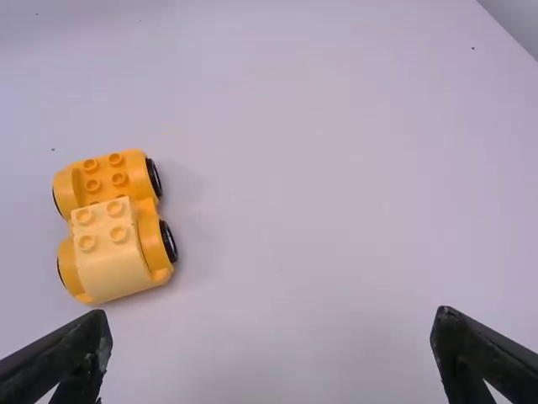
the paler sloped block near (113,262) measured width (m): 0.053
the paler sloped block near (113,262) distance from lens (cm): 17.1
